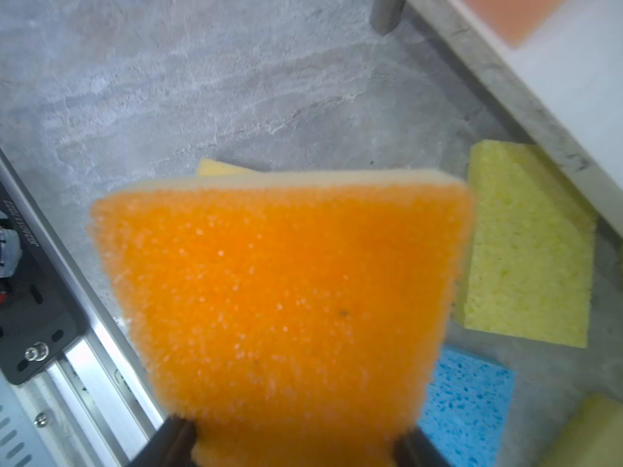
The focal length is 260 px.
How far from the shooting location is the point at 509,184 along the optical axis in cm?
19.0

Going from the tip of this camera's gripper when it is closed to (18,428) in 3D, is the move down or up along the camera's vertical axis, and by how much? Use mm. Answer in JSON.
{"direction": "down", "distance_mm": 91}

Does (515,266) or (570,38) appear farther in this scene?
(515,266)

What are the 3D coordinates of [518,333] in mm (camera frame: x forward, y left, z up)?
(184, -137, -62)

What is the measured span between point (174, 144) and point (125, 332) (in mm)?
143

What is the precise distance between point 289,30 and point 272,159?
0.099m

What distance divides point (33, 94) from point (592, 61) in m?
0.381

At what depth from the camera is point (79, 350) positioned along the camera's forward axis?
19.2 centimetres

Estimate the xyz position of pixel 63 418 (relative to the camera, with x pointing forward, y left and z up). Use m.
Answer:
(0.188, 0.192, -0.134)

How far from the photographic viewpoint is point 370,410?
0.066 m

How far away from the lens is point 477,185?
0.628 ft

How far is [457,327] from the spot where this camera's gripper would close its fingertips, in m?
0.153

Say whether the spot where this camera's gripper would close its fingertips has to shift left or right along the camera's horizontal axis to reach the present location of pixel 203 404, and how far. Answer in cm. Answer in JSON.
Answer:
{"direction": "left", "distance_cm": 2.1}

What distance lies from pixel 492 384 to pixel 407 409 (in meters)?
0.160

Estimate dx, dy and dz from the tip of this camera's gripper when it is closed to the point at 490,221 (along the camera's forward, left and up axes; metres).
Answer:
(0.093, -0.127, 0.059)

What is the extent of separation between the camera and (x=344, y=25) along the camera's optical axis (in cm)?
21.0

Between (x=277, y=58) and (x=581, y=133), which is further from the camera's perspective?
(x=277, y=58)

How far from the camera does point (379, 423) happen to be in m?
0.067

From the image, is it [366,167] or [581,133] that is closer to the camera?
[581,133]

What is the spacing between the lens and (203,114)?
0.204 metres

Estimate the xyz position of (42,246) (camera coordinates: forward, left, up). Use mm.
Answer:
(193, 215, -10)

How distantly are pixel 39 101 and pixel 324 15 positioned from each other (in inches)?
9.65

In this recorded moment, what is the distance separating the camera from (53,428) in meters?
0.187

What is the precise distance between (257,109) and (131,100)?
105 mm

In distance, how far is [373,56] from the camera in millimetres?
209
